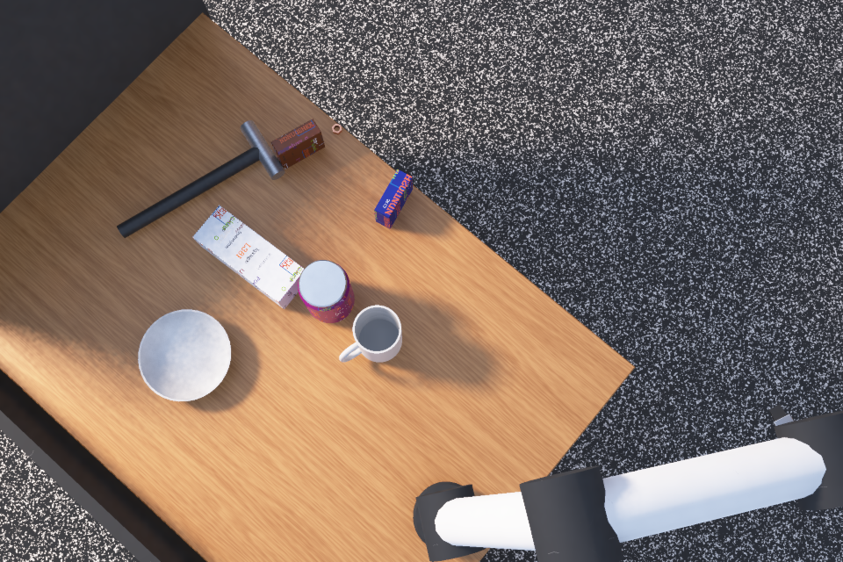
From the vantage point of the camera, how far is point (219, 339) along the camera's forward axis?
1438mm

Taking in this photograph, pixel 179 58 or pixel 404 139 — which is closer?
pixel 179 58

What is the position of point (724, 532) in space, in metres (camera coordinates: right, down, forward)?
(0.770, 0.638, 2.196)

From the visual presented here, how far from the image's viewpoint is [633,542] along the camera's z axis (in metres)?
2.19

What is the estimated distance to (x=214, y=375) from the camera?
1.43 m

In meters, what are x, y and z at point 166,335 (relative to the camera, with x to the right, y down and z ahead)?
(-0.425, 0.090, 1.442)

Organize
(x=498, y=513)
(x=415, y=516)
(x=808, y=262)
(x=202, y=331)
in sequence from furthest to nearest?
1. (x=808, y=262)
2. (x=202, y=331)
3. (x=415, y=516)
4. (x=498, y=513)

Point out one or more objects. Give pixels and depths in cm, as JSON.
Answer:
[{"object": "mug", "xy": [375, 335], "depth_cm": 145.3}]

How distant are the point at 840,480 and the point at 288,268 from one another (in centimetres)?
87.0

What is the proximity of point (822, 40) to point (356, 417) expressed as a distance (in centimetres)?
188.7

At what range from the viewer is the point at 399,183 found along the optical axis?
1.44 metres

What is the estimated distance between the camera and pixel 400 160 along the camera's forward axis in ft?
7.88

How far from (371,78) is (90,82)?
43.63 inches

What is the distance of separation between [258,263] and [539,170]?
1181mm

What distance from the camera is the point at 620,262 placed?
2.35 metres

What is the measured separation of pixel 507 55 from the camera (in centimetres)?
247.3

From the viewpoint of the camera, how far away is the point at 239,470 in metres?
1.41
